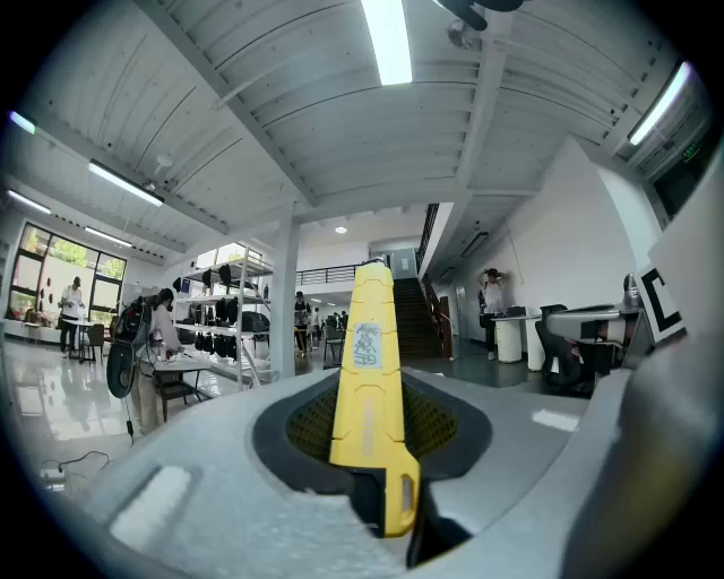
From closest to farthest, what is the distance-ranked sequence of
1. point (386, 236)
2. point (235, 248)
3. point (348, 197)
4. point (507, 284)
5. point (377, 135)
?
point (377, 135) → point (348, 197) → point (507, 284) → point (235, 248) → point (386, 236)

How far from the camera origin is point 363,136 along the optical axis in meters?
1.360

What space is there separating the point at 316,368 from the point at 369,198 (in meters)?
2.898

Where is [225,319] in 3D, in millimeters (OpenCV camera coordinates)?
(-1509, 387, 1531)

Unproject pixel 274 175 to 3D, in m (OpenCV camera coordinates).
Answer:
(-1.104, -1.321, 1.734)

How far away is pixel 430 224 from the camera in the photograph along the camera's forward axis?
4.204 metres

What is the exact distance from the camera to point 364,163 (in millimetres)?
1700

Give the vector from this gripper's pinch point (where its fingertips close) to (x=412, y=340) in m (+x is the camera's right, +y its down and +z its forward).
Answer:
(1.156, 1.352, 3.882)

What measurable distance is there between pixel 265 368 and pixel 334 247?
6401mm

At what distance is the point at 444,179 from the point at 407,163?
542 millimetres

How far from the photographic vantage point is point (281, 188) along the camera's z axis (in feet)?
6.452

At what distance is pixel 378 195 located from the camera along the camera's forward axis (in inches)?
78.80

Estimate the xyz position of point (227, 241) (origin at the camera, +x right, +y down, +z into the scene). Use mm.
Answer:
(-2587, -804, 2670)

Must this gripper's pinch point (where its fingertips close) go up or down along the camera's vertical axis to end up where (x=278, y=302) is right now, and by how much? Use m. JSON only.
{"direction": "down", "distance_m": 0.177}

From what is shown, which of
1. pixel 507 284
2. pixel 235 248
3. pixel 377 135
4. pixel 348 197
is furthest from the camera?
pixel 235 248

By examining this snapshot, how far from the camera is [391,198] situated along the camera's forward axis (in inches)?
77.31

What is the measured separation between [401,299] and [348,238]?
3.713m

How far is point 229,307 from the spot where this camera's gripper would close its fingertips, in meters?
2.030

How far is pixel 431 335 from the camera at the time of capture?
3977mm

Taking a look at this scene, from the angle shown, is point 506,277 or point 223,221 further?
point 506,277

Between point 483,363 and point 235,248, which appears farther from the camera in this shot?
point 235,248

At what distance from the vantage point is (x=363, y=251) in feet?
24.450

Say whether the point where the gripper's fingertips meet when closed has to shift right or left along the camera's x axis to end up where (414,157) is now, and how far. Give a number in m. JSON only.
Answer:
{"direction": "right", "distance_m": 0.544}

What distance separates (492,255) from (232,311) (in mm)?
4606

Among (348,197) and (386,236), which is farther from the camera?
(386,236)

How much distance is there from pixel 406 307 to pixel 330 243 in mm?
4500

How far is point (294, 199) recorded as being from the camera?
222.4 centimetres
